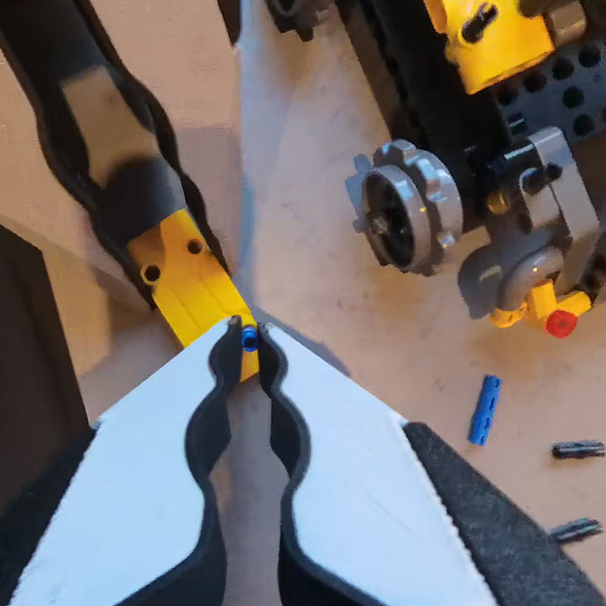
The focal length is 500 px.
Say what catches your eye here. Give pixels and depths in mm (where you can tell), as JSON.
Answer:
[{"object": "half-built yellow model", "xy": [565, 7], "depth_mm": 148}, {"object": "blue pin", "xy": [248, 338]}]

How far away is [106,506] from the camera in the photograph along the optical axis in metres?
0.072

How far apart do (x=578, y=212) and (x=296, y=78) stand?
0.095 metres

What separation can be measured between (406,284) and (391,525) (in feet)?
0.371

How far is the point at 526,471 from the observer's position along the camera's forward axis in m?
0.178

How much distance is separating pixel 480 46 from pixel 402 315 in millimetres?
77

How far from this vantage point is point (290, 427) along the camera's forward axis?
100 mm

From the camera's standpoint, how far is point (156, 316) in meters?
0.165

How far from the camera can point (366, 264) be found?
0.580 ft

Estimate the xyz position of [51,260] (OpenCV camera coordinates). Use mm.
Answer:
(-83, -13, 161)

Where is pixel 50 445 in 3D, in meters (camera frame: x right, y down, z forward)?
(-0.126, 0.071, 0.232)

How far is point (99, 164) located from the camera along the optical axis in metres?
0.167

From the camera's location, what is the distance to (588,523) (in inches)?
6.92

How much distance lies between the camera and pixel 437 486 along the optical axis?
8.2cm
